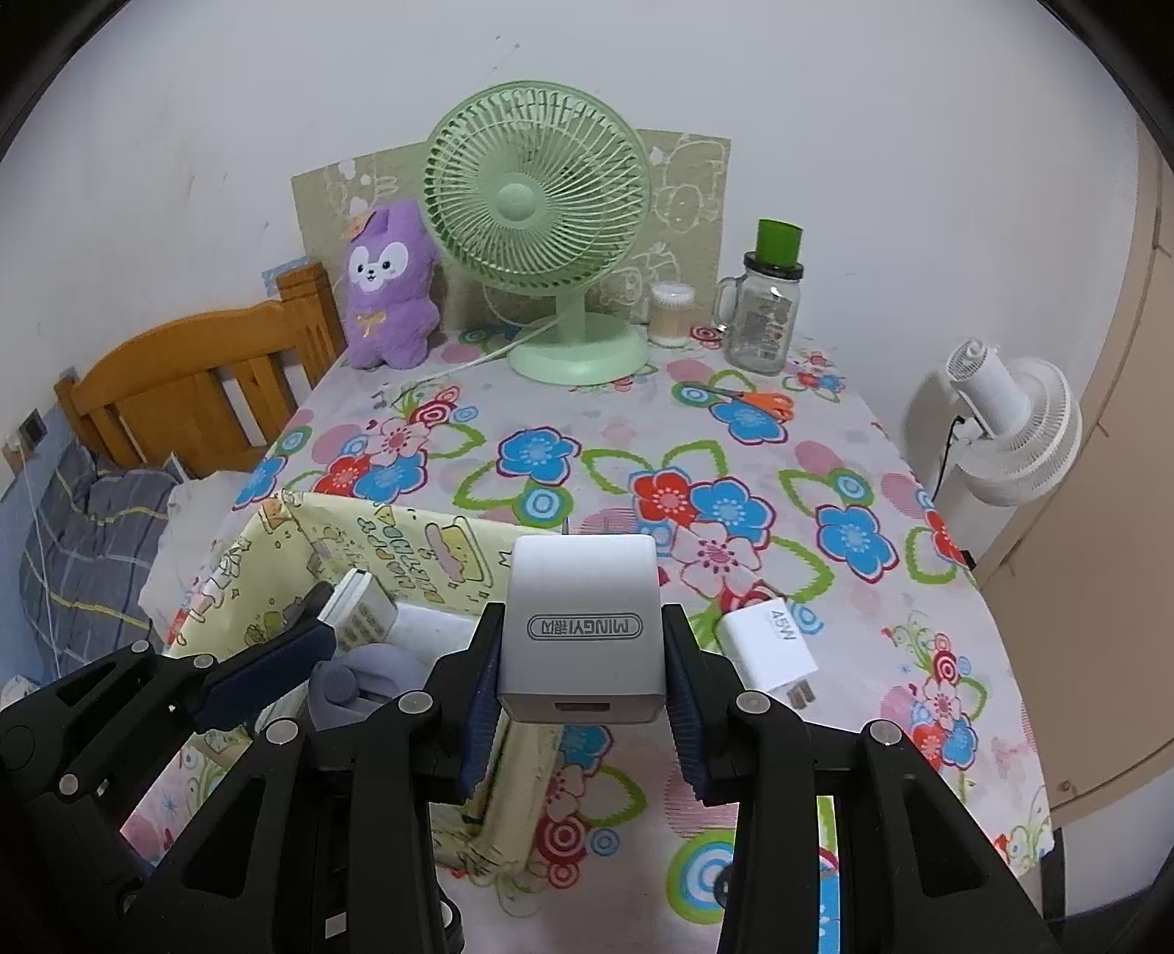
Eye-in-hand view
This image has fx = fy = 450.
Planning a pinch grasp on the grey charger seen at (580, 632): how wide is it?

Something like 3.7 centimetres.

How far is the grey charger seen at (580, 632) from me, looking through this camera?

10.1 centimetres.

